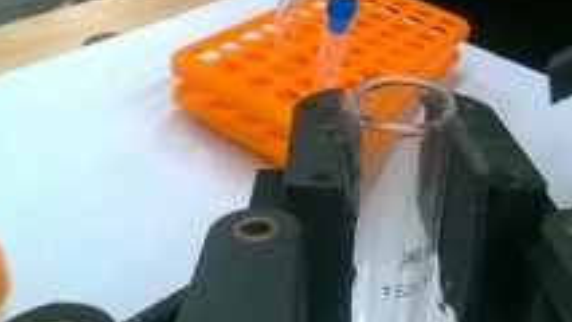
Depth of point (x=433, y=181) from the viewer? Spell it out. Nine centimetres
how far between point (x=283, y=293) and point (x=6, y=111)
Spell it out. Thirty-eight centimetres
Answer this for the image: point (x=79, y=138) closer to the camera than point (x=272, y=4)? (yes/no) Yes
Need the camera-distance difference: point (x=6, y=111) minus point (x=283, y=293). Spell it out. Thirty-three centimetres
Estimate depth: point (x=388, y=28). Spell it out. Forty-six centimetres
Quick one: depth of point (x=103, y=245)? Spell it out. Thirty-one centimetres
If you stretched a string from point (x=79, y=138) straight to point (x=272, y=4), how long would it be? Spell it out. Twenty-eight centimetres
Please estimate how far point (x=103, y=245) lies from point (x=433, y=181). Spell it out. Twenty-six centimetres
